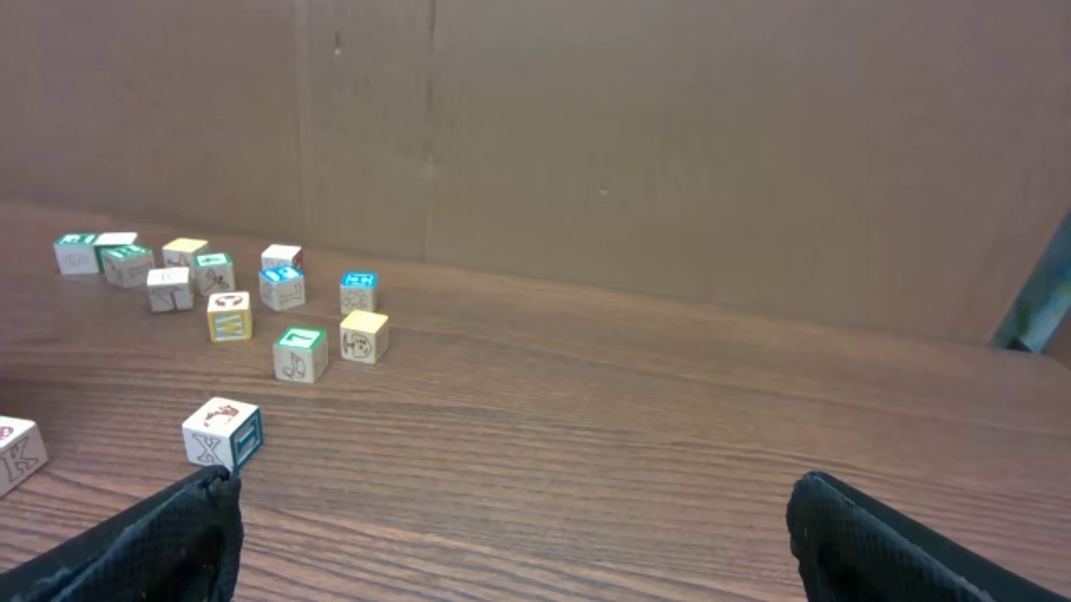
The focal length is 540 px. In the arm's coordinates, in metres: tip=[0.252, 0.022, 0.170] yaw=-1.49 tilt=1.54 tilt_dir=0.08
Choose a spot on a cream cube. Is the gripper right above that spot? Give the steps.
Cream cube: pixel (362, 331)
Going straight down, the gripper lands: below the picture
Error right in the picture ≈ -0.119 m
Error up in the picture ≈ 0.305 m
Picture right, in the arm's axes = (cos(yaw), sin(yaw)) = (cos(-1.49), sin(-1.49)) = (0.081, -0.997)
Picture up, in the arm's axes = (-sin(yaw), cos(yaw)) = (0.997, 0.081)
Move = error right · picture right + error up · picture up = -0.119 · (0.081, -0.997) + 0.305 · (0.997, 0.081) = (0.294, 0.143) m
Goal = tip + move = (0.252, 0.022) + (0.294, 0.143) = (0.546, 0.165) m
Length of the move = √(0.294² + 0.143²) = 0.327 m
Lined up (within 0.02 m)? 0.327 ≥ 0.02, so no
